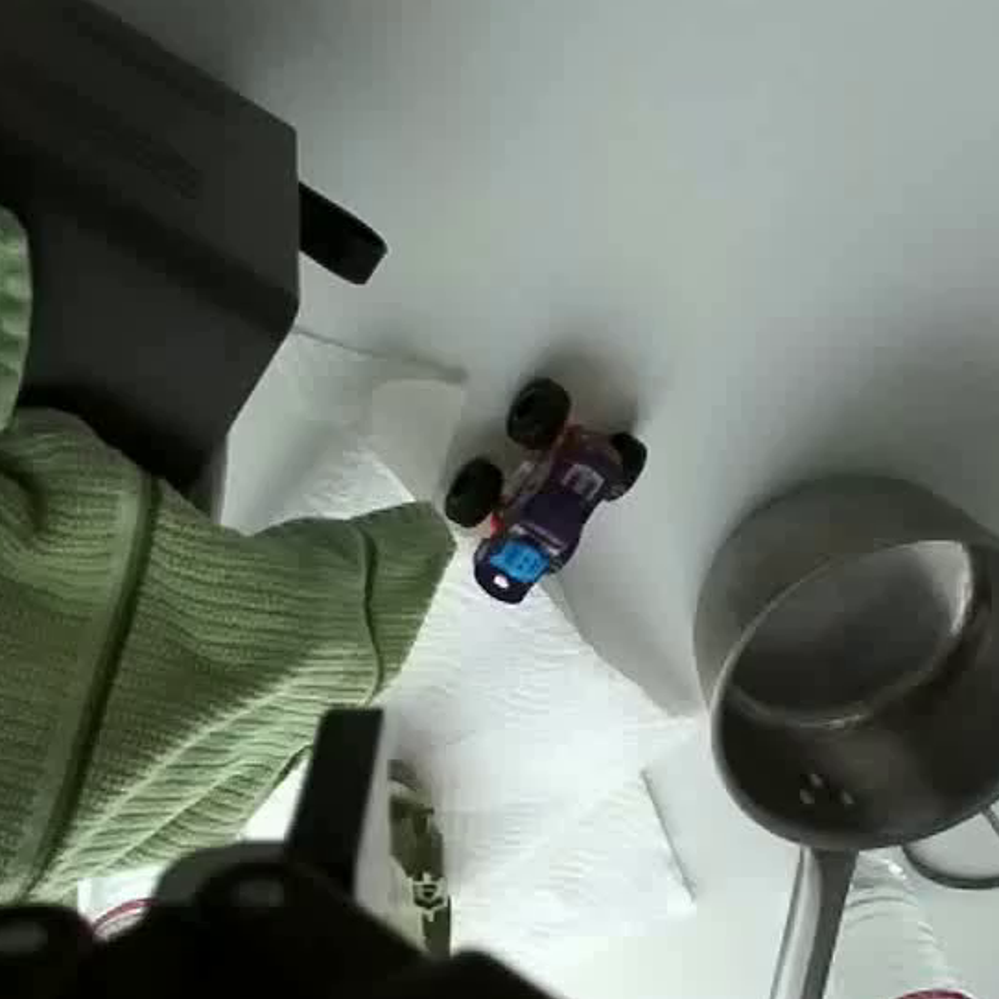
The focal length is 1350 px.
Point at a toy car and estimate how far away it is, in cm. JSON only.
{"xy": [585, 465], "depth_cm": 51.0}
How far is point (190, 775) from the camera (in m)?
0.31
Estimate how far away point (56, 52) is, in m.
0.35
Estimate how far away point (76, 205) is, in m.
0.28
